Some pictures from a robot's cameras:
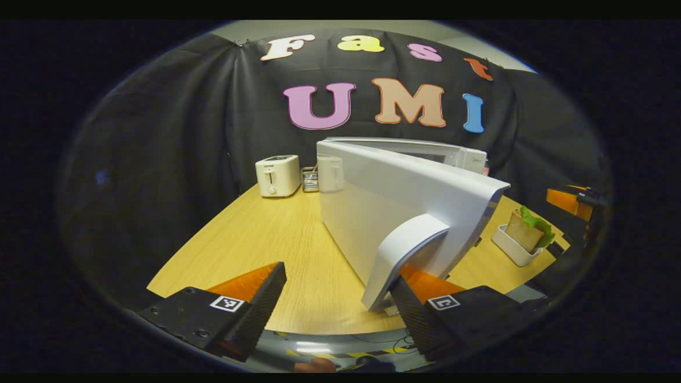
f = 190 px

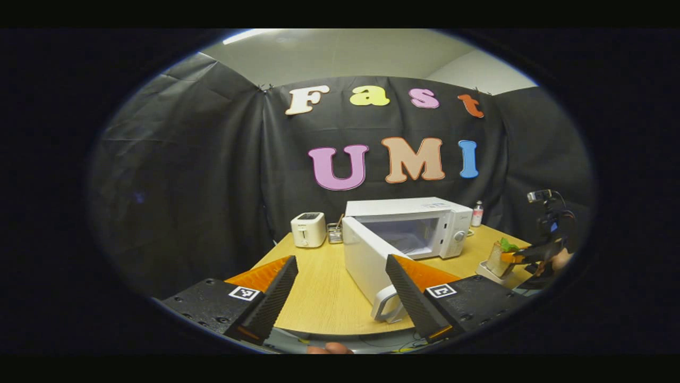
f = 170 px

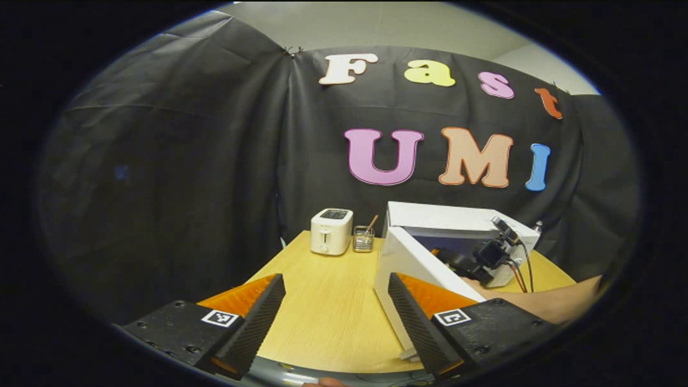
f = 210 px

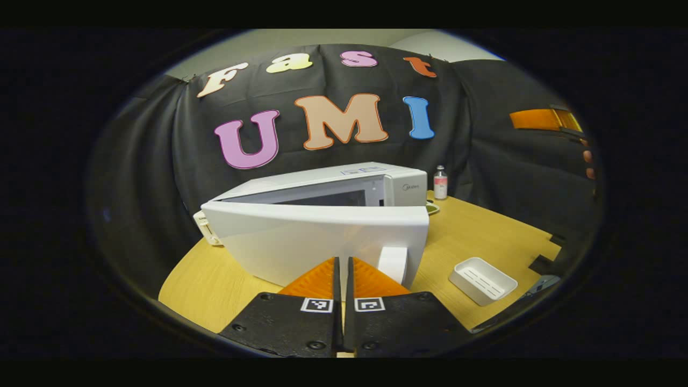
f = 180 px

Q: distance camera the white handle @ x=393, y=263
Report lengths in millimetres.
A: 129 mm
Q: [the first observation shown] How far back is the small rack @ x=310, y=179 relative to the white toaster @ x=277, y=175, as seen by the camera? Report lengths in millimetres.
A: 122 mm
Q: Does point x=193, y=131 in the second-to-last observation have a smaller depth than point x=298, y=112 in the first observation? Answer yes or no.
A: Yes
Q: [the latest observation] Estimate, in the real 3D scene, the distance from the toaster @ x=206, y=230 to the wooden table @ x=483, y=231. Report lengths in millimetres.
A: 882 mm
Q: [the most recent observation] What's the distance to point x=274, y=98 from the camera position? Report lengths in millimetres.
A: 544 mm
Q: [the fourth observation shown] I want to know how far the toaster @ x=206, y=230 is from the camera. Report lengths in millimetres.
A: 428 mm
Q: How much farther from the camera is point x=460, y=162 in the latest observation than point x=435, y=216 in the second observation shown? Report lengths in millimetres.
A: 234 mm
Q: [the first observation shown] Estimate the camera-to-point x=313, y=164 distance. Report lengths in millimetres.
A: 816 mm
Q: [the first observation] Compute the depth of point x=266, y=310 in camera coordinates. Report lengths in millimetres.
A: 86 mm
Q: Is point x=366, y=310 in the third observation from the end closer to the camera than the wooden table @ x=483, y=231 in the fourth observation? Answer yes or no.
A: Yes
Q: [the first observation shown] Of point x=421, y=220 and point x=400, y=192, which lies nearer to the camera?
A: Point x=421, y=220
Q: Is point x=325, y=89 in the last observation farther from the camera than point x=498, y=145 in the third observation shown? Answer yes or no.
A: No
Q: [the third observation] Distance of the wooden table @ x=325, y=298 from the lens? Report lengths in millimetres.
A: 450 mm
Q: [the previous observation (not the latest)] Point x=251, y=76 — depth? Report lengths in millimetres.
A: 598 mm
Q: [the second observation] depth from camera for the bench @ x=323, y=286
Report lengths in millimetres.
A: 443 mm
